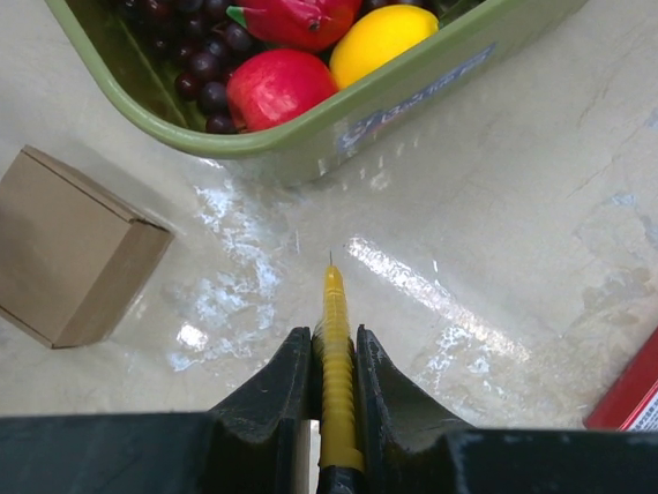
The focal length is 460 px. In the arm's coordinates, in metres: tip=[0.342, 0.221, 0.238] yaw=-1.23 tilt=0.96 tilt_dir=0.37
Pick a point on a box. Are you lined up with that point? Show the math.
Box: at (58, 254)
Where the gripper would land if it went straight down: (347, 329)
Error right in the image: about -0.204 m
Error up in the image: about 0.054 m
Image right, in the arm's axes = (cos(yaw), sin(yaw)) = (cos(-1.23), sin(-1.23)) = (0.334, -0.942)
Image up, in the arm's axes = (-sin(yaw), cos(yaw)) = (0.942, 0.334)
Move = error right * image right + error up * image up = -0.204 * (0.334, -0.942) + 0.054 * (0.942, 0.334) = (-0.017, 0.210) m
Target = tip + move = (0.342, 0.221) + (-0.017, 0.210) = (0.325, 0.431) m
Distance to move = sqrt((-0.017)^2 + 0.210^2) = 0.211 m
Lined up (within 0.02 m)? 0.211 >= 0.02, so no
